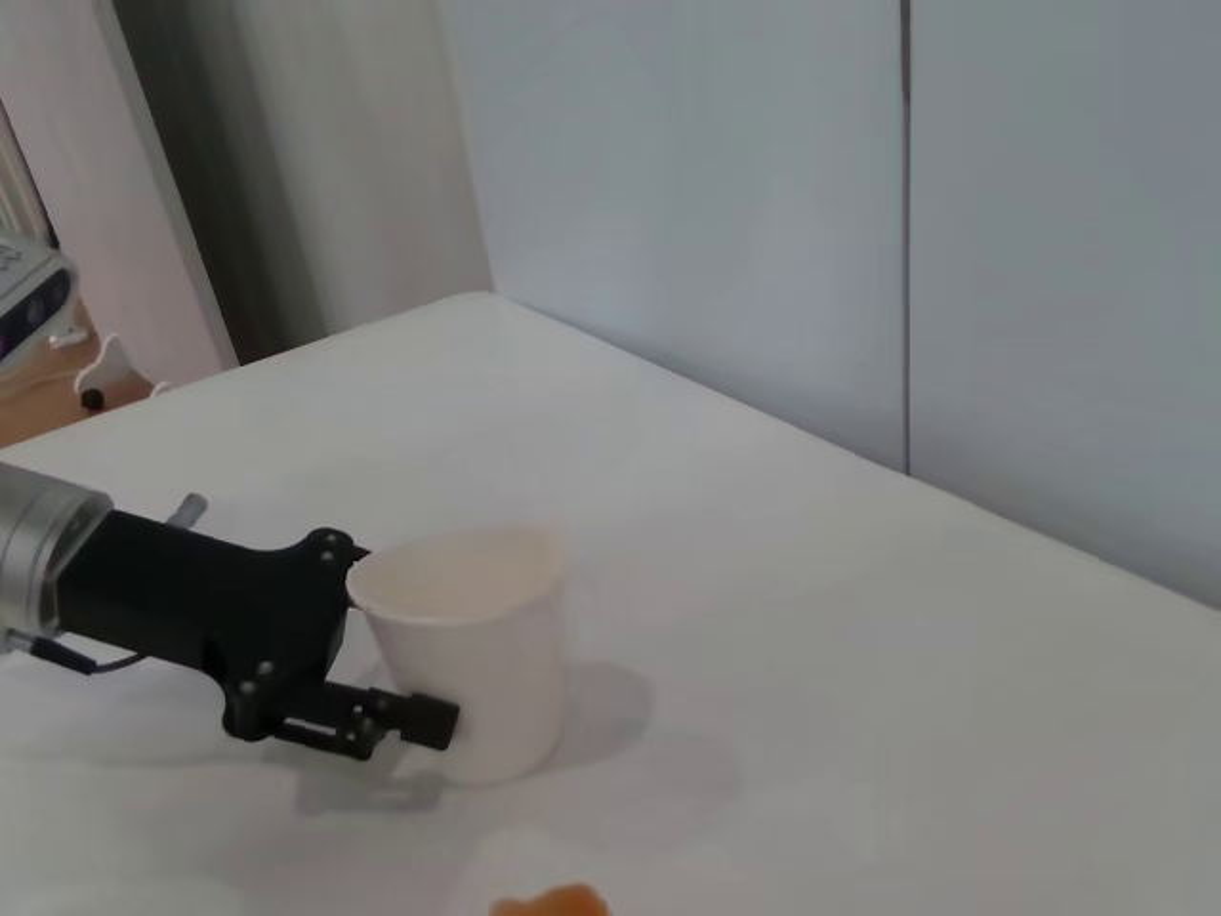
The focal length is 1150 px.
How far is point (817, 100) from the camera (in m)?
0.558
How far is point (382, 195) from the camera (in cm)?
137.1
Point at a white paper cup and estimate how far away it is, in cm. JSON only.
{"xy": [464, 653], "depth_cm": 39.3}
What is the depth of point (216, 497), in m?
0.668
